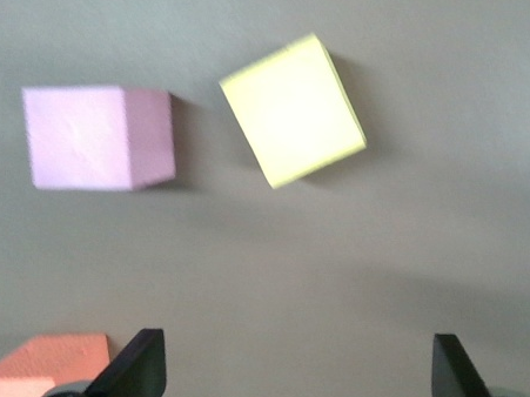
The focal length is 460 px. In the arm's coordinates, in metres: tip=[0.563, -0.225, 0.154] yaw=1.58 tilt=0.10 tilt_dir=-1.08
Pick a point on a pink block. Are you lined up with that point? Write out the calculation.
Pink block: pixel (95, 138)
Where the gripper would land: (333, 241)
Offset right in the image ≈ -0.133 m
Offset up in the image ≈ 0.078 m
Image right, in the arm's axes = (cos(yaw), sin(yaw)) = (cos(1.58), sin(1.58)) = (-0.009, 1.000)
Image up, in the arm's axes = (-sin(yaw), cos(yaw)) = (-1.000, -0.009)
Move = offset right × image right + offset up × image up = -0.133 × (-0.009, 1.000) + 0.078 × (-1.000, -0.009) = (-0.077, -0.134) m
Target = tip + move = (0.563, -0.225) + (-0.077, -0.134) = (0.486, -0.359) m
Distance to move = √((-0.077)² + (-0.134)²) = 0.155 m
Lined up (within 0.02 m)? 0.155 ≥ 0.02, so no
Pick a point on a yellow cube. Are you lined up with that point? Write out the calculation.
Yellow cube: pixel (289, 102)
Where the gripper would land: (333, 241)
Offset right in the image ≈ -0.017 m
Offset up in the image ≈ 0.095 m
Image right, in the arm's axes = (cos(yaw), sin(yaw)) = (cos(1.58), sin(1.58)) = (-0.009, 1.000)
Image up, in the arm's axes = (-sin(yaw), cos(yaw)) = (-1.000, -0.009)
Move = offset right × image right + offset up × image up = -0.017 × (-0.009, 1.000) + 0.095 × (-1.000, -0.009) = (-0.095, -0.018) m
Target = tip + move = (0.563, -0.225) + (-0.095, -0.018) = (0.468, -0.243) m
Distance to move = √((-0.095)² + (-0.018)²) = 0.097 m
Lined up (within 0.02 m)? 0.097 ≥ 0.02, so no
